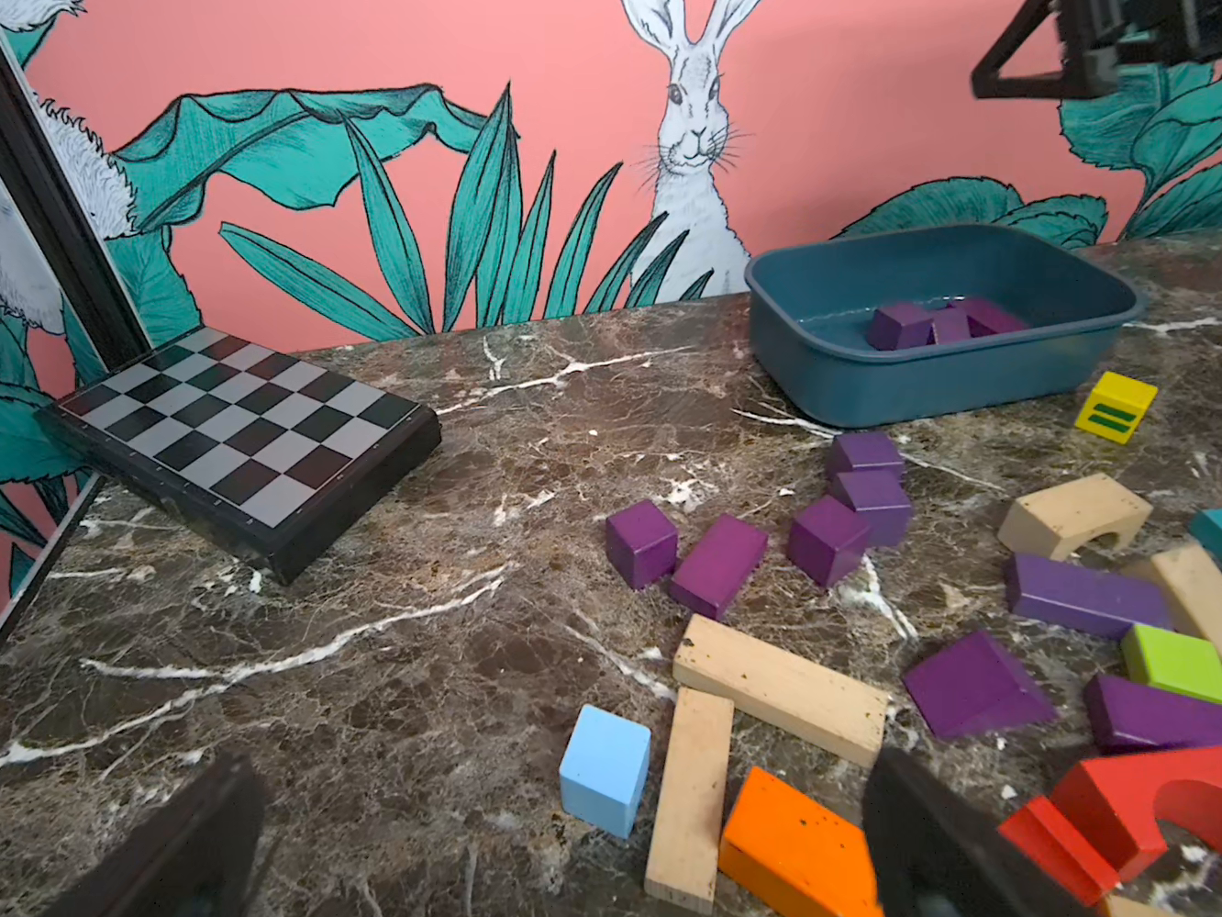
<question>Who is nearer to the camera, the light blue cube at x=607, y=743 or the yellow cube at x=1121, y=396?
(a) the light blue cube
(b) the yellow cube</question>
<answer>a</answer>
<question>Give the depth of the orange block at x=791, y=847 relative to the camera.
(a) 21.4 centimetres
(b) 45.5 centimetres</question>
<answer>a</answer>
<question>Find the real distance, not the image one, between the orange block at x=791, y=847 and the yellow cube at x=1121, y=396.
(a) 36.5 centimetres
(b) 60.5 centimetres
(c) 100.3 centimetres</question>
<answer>a</answer>
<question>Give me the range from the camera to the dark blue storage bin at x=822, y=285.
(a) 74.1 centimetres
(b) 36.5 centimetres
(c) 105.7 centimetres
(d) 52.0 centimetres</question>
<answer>d</answer>
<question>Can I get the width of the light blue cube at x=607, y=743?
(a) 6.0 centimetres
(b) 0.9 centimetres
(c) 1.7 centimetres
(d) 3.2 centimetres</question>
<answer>d</answer>
